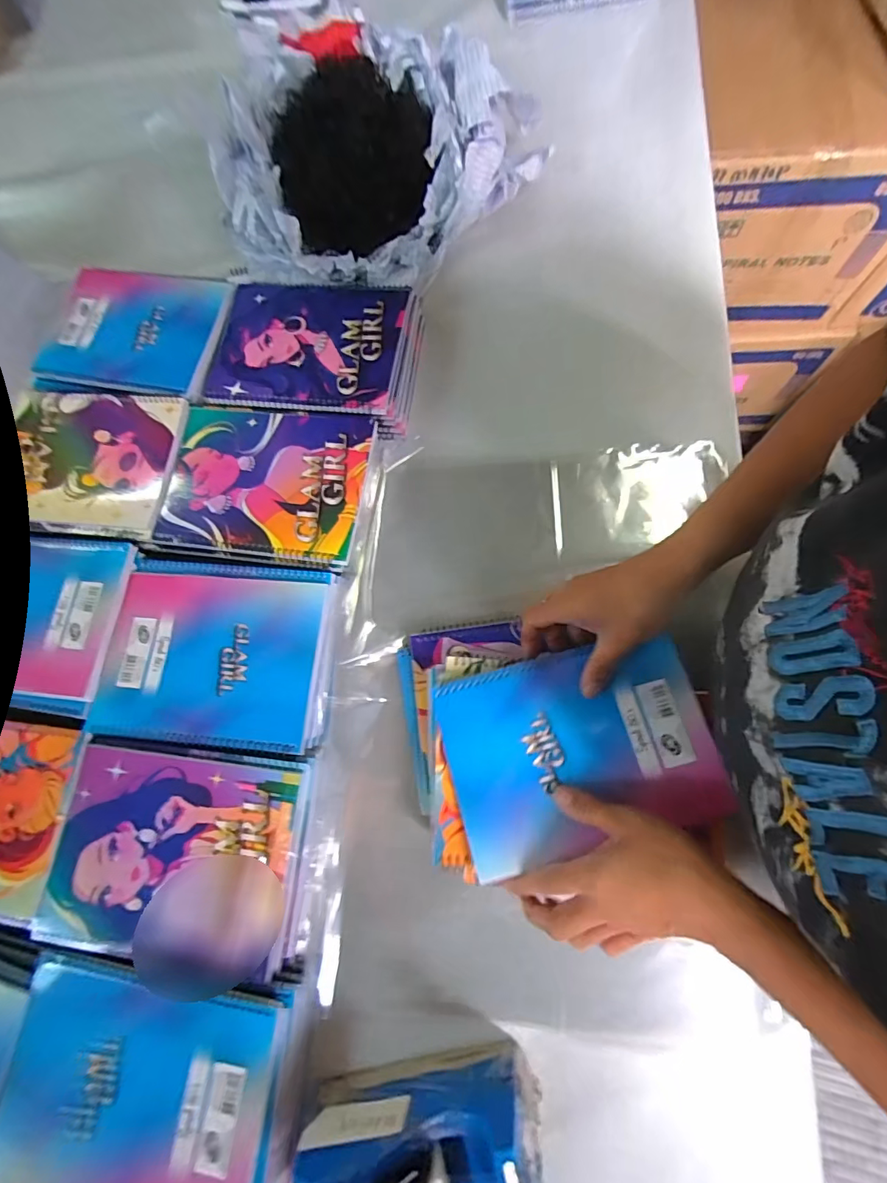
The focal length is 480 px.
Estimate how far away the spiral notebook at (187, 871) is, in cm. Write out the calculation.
Opposite edges: (53, 861), (296, 888)
Real size ≈ 19.6 cm
Size in pixels = √((296 - 53)² + (888 - 861)²) = 244 px
Depth = focal length × real size / size in pixels = 480 × 19.6 / 244 = 38.6 cm
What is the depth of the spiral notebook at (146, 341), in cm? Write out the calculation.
Opposite edges: (34, 377), (234, 289)
Real size ≈ 24.4 cm
Size in pixels = √((234 - 34)² + (377 - 289)²) = 219 px
Depth = focal length × real size / size in pixels = 480 × 24.4 / 219 = 53.5 cm
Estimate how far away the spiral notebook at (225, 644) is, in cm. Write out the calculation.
Opposite edges: (106, 651), (326, 672)
Real size ≈ 19.7 cm
Size in pixels = √((326 - 106)² + (672 - 651)²) = 221 px
Depth = focal length × real size / size in pixels = 480 × 19.7 / 221 = 42.8 cm
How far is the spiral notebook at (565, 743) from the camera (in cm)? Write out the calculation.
Opposite edges: (435, 838), (721, 758)
Real size ≈ 23.0 cm
Size in pixels = √((721 - 435)² + (838 - 758)²) = 297 px
Depth = focal length × real size / size in pixels = 480 × 23.0 / 297 = 37.2 cm
